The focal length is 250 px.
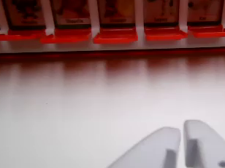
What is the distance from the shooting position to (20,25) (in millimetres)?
197

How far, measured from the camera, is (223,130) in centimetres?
17.1

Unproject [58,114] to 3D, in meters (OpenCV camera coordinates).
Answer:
(-0.038, 0.022, 0.189)

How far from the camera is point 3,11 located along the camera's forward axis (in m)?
0.191

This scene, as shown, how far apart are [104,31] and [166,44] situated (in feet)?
0.151

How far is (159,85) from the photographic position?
189mm

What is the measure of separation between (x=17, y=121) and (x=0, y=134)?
0.014 metres

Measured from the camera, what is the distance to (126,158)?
0.077m

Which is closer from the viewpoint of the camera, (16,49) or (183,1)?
(183,1)

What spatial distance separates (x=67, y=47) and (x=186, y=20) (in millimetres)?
88

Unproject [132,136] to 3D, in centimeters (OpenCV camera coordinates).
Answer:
(1.4, 3.7, 17.7)

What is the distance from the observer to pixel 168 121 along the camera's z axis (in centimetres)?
17.8

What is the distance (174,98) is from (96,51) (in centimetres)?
7.1

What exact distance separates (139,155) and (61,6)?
14.1 cm

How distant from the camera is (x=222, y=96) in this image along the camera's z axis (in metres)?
0.180

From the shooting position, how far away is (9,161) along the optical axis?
0.591 ft

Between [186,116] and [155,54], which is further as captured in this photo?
[155,54]

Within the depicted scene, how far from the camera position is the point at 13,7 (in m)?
0.191

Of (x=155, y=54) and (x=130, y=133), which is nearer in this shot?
(x=130, y=133)

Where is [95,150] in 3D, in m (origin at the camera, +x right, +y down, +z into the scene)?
(-0.012, 0.047, 0.176)

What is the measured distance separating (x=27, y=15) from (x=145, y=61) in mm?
89
